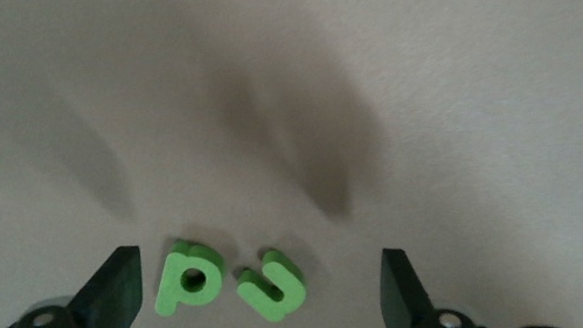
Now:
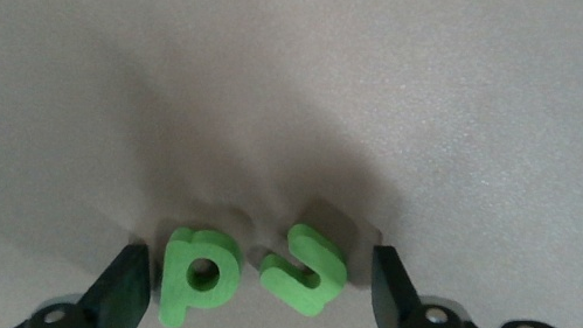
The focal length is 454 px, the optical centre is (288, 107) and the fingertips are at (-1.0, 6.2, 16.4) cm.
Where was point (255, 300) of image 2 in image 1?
[231, 304]
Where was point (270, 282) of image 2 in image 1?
[245, 292]
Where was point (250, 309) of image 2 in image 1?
[227, 310]
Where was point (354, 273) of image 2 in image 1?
[312, 292]
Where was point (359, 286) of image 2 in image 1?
[315, 302]
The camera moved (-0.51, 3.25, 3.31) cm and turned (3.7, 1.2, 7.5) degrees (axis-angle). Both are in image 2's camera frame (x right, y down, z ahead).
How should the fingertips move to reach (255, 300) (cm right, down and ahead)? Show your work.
Same point in image 1: (231, 304)
Lens distortion: small
With the camera's turn undone = (231, 304) rotated by (-3.7, -1.2, -7.5) degrees = (248, 347)
Parallax in y = 347 - 300 = 47 px
Pixels from centre = 347 - 107 = 240 px
Depth = (focal length * move down - pixels from centre * move ahead) / parallax = (454 * 3.25 - 240 * 3.31) / 47 = (1475.5 - 794.4) / 47 = 681.1 / 47 = 14.5 cm
Right of the camera = (x - centre x) * depth / focal length = (255 - 288) * 14.5 / 454 = -1.1 cm
Down from the camera = (y - centre y) * depth / focal length = (300 - 107) * 14.5 / 454 = 6.2 cm
Offset = (right, down, depth) - fingertips = (-1.1, 6.2, 14.5) - (-1.0, 6.2, 16.4) = (-0.1, 0.0, -1.9) cm
Between the fingers? yes
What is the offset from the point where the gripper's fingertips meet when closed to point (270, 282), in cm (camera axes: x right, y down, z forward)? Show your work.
Same point in image 1: (245, 292)
Lens distortion: small
With the camera's turn undone = (245, 292) rotated by (-3.7, -1.2, -7.5) degrees = (261, 332)
Parallax in y = 332 - 282 = 50 px
Pixels from centre = 332 - 107 = 225 px
Depth = (focal length * move down - pixels from centre * move ahead) / parallax = (454 * 3.25 - 225 * 3.31) / 50 = (1475.5 - 744.75) / 50 = 730.75 / 50 = 14.6 cm
Right of the camera = (x - centre x) * depth / focal length = (270 - 288) * 14.6 / 454 = -0.6 cm
Down from the camera = (y - centre y) * depth / focal length = (282 - 107) * 14.6 / 454 = 5.6 cm
Offset = (right, down, depth) - fingertips = (-0.6, 5.6, 14.6) - (-1.0, 6.2, 16.4) = (0.4, -0.6, -1.8) cm
Between the fingers? yes
